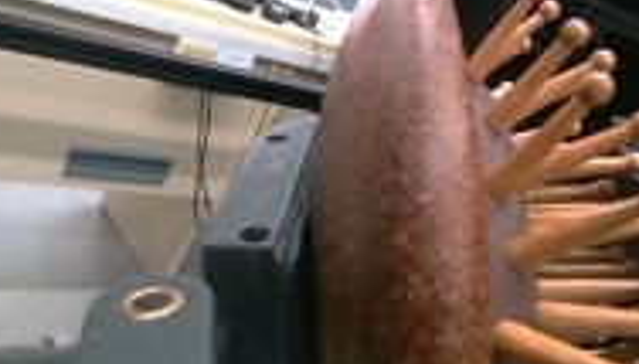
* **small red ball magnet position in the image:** no small red ball magnet in view
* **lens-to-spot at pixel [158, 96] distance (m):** 1.49
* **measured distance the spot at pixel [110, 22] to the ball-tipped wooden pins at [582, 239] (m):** 1.31
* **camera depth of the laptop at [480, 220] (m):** not in the image
